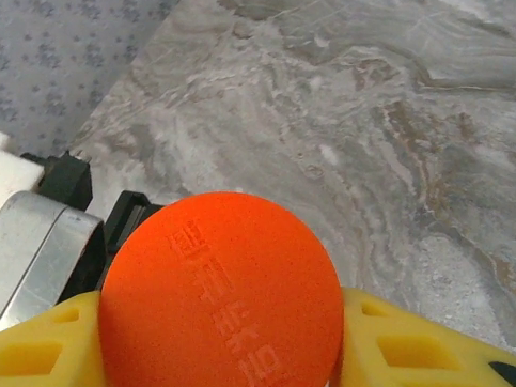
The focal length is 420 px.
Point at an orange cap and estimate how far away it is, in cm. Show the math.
Location: (220, 308)
Endpoints: (100, 304), (342, 304)
Size in pixels = 342 - 100 = 242 px
Physical size ≈ 4.6 cm
Depth = focal length · physical size / size in pixels = 420 · 4.6 / 242 = 8.0 cm
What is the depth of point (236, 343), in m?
0.076
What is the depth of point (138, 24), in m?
0.822
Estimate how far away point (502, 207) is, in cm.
36.4
